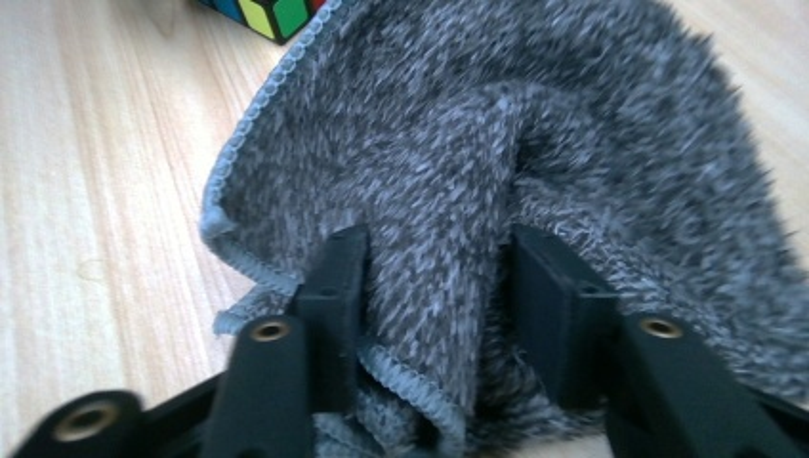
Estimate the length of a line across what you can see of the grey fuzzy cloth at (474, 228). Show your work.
Actual size ~ 12.6 cm
Edges: (203, 228), (781, 228)
Size in pixels = 781 - 203 = 578 px
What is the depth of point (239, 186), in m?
0.090
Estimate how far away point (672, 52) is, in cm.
10.1
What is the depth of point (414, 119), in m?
0.114
